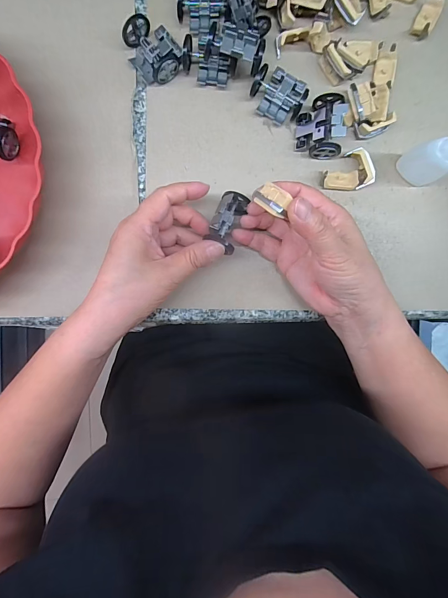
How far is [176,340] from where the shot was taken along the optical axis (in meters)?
0.422

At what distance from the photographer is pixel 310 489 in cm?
18.9

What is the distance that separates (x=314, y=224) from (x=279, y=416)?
5.75 inches

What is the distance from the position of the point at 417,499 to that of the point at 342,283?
13.4 centimetres

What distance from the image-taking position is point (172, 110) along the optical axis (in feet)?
0.936

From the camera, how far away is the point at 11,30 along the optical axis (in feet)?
0.894

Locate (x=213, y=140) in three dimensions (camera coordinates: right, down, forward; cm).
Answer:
(-1.1, -15.1, 29.0)

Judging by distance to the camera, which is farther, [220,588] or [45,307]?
[45,307]

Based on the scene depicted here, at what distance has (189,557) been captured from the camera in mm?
161

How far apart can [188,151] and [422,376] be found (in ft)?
0.944

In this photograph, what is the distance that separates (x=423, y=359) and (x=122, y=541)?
0.261 meters

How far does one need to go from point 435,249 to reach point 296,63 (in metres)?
0.225

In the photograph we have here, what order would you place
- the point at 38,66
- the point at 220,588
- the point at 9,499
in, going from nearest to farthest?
the point at 220,588
the point at 9,499
the point at 38,66

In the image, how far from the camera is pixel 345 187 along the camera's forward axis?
29.2 centimetres

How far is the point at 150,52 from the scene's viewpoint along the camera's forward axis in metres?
0.268

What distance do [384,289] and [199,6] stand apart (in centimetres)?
29.6

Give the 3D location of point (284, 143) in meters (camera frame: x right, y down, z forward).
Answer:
(0.057, -0.149, 0.295)

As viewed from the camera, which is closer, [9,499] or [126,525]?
[126,525]

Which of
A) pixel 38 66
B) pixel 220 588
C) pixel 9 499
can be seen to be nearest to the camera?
pixel 220 588

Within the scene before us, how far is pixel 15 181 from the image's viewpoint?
28.2cm

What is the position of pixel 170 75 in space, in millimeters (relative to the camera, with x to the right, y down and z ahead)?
(-50, -206, 276)

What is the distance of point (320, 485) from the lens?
0.627 feet
